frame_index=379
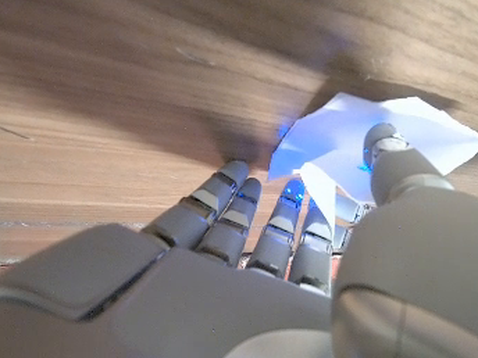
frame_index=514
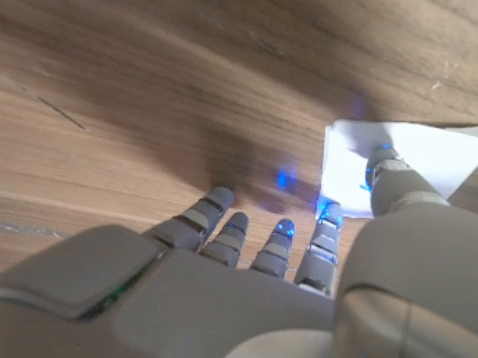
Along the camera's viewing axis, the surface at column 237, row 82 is 4.7 in out.
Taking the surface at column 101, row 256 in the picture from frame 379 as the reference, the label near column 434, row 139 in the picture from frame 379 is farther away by 1.7 in.
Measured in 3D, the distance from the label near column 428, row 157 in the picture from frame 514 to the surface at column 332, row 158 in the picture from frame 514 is 1.7 in.
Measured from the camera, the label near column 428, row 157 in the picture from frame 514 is 4.9 in away.
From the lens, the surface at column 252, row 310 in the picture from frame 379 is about 2.5 in away.
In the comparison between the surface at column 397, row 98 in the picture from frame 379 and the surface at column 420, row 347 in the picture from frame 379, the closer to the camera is the surface at column 420, row 347 in the picture from frame 379.
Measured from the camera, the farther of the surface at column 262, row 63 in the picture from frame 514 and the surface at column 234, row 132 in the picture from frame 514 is the surface at column 234, row 132 in the picture from frame 514.
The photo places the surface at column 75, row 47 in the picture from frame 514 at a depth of 4.7 in.
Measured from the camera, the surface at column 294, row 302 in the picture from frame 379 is 2.6 in away.
